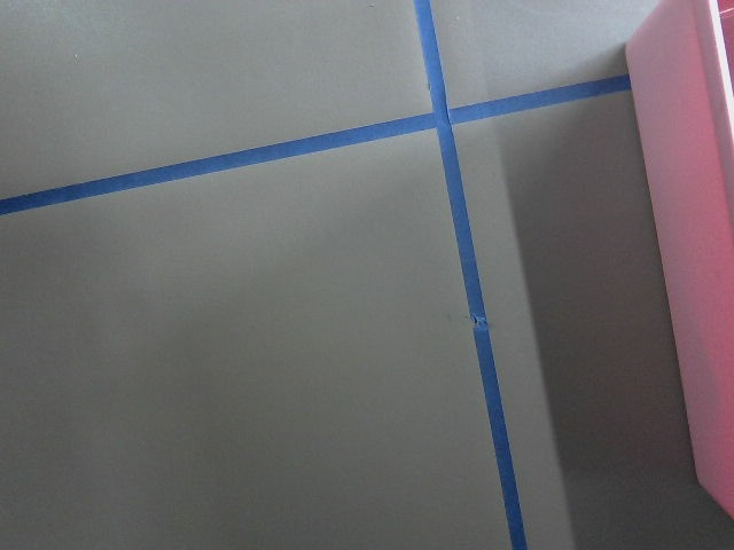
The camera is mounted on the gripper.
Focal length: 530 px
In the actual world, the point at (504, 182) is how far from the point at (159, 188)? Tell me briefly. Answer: The distance separating the point at (504, 182) and the point at (159, 188) is roughly 22.5 cm.
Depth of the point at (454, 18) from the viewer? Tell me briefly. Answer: The distance from the camera to the point at (454, 18) is 33.9 cm.
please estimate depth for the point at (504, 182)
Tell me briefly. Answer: From the lens, the point at (504, 182) is about 34.4 cm away.
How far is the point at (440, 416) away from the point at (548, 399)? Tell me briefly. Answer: From the point at (440, 416) to the point at (548, 399) it is 7.2 cm.
